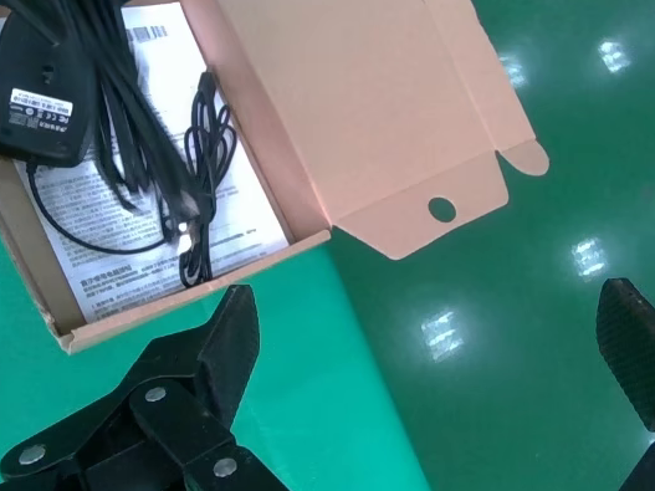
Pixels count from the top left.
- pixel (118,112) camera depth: 38.4 centimetres
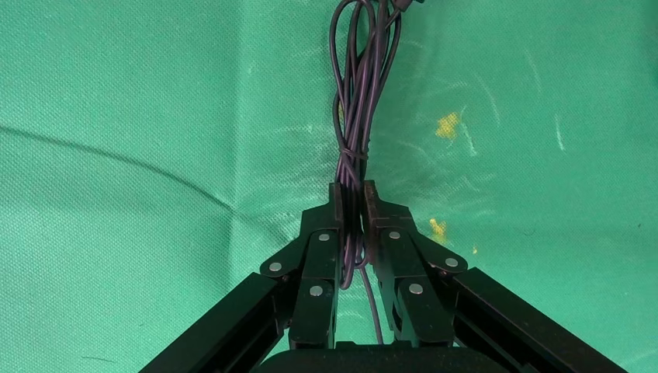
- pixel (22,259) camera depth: 16.3 centimetres
